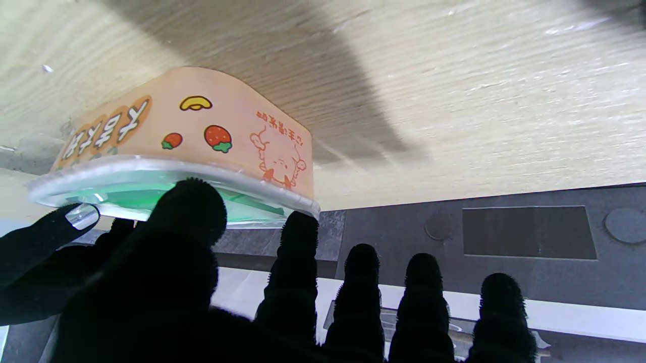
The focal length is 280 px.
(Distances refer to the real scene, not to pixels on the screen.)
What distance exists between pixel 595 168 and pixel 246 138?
276mm

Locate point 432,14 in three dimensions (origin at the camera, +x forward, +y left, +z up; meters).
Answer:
(0.098, -0.037, 0.061)

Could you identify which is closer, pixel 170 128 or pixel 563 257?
pixel 170 128

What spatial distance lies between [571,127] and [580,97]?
0.114 feet

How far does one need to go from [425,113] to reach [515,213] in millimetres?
231

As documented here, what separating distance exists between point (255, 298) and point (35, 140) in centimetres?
36.4

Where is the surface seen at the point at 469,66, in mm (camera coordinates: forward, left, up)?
(121, -62, 52)

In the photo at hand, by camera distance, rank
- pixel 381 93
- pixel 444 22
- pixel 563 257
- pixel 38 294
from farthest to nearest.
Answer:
pixel 563 257, pixel 38 294, pixel 381 93, pixel 444 22

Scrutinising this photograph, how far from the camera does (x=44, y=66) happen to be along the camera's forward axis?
0.413 ft

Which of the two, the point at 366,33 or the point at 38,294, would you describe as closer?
the point at 366,33

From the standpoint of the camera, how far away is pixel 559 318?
0.263 m

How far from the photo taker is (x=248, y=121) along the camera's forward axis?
12.9cm

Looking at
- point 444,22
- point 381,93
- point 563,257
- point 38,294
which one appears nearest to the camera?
point 444,22

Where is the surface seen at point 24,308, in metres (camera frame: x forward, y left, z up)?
(0.195, 0.219, -0.089)

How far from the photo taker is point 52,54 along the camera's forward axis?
11.8 centimetres

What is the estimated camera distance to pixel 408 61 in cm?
11.9

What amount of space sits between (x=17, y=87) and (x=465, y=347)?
1.347 feet

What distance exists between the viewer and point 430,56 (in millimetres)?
116

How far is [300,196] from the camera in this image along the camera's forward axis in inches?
5.66

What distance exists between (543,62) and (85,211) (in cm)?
28.7

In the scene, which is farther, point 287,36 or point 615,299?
point 615,299

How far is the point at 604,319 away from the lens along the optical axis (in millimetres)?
249

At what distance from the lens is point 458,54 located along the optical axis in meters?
0.115
